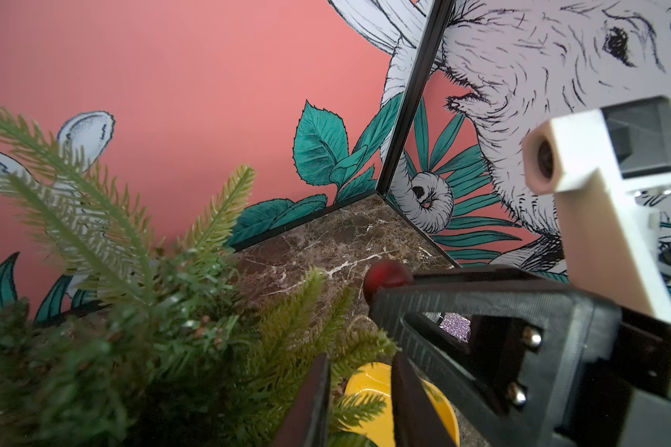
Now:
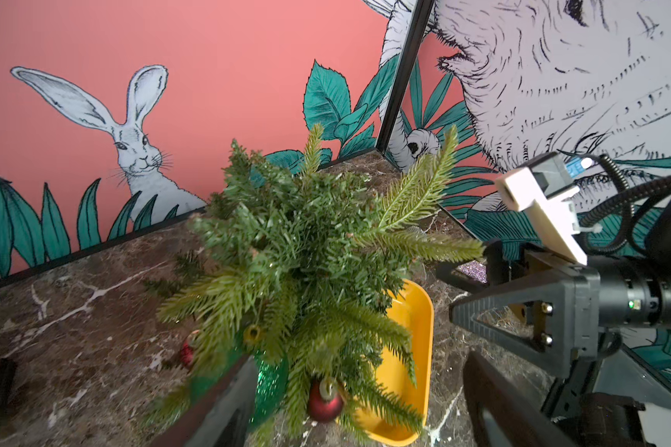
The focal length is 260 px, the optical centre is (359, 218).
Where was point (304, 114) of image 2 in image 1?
[294, 160]
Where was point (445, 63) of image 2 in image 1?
[455, 103]
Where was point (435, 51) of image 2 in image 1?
[444, 90]
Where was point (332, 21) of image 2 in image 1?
[327, 58]
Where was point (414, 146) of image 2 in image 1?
[420, 190]
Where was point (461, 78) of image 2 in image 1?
[474, 120]
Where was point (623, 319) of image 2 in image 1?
moved
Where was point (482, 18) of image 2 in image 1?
[498, 55]
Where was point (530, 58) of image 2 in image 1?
[560, 101]
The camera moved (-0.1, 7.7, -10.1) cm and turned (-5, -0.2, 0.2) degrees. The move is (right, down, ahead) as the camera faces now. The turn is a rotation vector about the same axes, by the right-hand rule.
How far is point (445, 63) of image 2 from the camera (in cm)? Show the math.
In image 1: (455, 103)
Lens distortion: small, but non-square pixels can throw off triangulation
Depth ≈ 67.9 cm
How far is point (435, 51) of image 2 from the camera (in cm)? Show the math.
In image 1: (444, 90)
Lens distortion: small, but non-square pixels can throw off triangulation
Depth ≈ 68.9 cm
